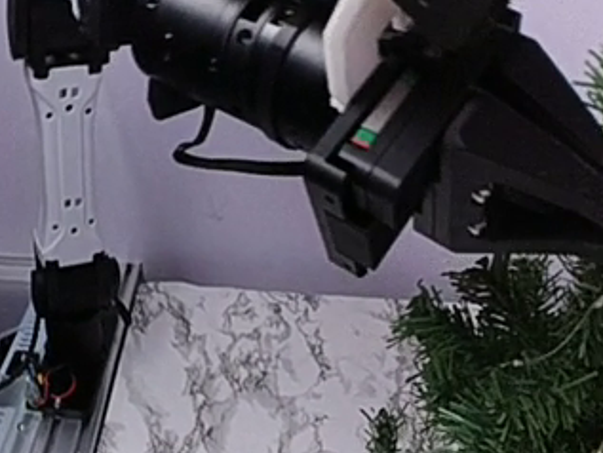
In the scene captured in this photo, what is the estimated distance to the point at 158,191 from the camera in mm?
850

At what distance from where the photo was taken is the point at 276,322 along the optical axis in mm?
810

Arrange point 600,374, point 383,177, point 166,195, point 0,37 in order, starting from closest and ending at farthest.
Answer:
point 383,177 < point 600,374 < point 0,37 < point 166,195

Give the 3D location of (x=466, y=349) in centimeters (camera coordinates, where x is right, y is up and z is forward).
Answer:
(8.5, -6.1, 32.4)

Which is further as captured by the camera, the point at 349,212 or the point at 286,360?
the point at 286,360

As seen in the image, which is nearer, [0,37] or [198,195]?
[0,37]

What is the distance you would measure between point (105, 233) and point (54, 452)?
374 millimetres

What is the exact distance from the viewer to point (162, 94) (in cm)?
27.1

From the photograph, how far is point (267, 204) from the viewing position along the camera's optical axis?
0.86 m

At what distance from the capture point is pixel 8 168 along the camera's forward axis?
0.81m

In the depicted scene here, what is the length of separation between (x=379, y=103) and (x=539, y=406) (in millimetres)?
160

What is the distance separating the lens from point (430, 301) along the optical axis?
0.34 meters

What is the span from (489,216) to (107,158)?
68.9 cm

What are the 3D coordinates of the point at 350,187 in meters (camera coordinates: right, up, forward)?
(0.013, 0.011, 0.178)

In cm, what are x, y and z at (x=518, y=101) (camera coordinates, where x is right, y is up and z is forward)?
(6.2, 3.6, 18.1)

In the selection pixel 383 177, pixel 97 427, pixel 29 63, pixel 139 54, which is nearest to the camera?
pixel 383 177

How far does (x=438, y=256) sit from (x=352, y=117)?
2.466 ft

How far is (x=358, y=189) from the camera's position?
17.6cm

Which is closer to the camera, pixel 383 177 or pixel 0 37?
pixel 383 177

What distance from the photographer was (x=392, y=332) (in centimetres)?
82.2

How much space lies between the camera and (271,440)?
61.9 centimetres

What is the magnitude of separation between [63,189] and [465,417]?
0.41 meters
